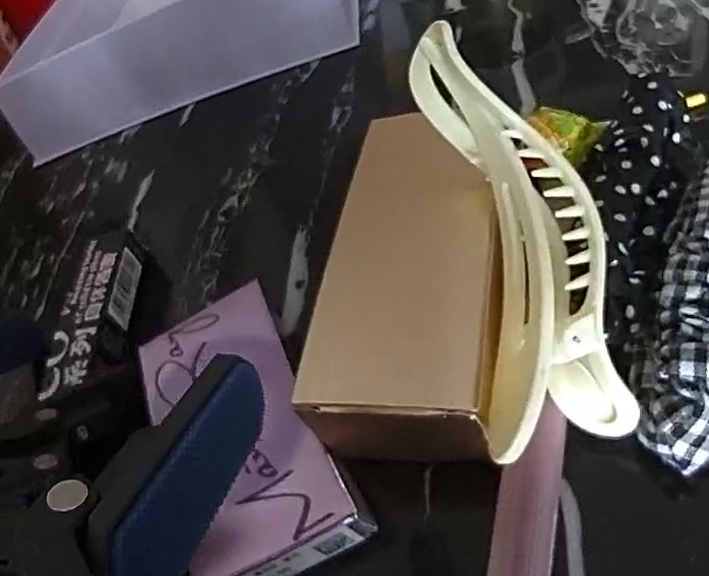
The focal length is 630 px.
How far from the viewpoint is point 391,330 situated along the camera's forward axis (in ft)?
0.482

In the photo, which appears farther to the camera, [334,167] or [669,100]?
[334,167]

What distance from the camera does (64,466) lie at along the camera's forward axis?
0.486 feet

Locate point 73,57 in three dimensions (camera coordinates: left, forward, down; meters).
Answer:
(0.161, 0.304, -0.115)

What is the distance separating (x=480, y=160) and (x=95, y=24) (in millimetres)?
411

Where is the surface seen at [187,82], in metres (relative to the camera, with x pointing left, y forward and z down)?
(0.095, 0.320, -0.105)

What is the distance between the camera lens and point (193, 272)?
9.63 inches

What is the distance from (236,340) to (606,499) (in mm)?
116

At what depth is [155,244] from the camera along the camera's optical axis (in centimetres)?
26.5

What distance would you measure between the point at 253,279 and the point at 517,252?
0.373 ft

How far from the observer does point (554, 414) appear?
14.7 cm

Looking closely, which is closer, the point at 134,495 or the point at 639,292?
the point at 134,495

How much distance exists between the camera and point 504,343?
0.456ft

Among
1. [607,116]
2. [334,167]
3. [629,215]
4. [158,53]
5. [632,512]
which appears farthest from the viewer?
[158,53]

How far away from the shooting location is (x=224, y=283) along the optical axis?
23.4 cm

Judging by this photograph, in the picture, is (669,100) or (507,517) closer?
(507,517)

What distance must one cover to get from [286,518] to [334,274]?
0.064m

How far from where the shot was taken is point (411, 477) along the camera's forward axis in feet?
0.536

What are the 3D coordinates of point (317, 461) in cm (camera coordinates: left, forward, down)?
(1.1, 15.8, 4.5)

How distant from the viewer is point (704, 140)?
19.0 centimetres

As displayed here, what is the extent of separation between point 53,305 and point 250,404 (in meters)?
0.196

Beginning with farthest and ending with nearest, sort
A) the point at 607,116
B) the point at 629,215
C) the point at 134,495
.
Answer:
the point at 607,116 → the point at 629,215 → the point at 134,495

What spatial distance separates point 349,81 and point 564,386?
0.650ft
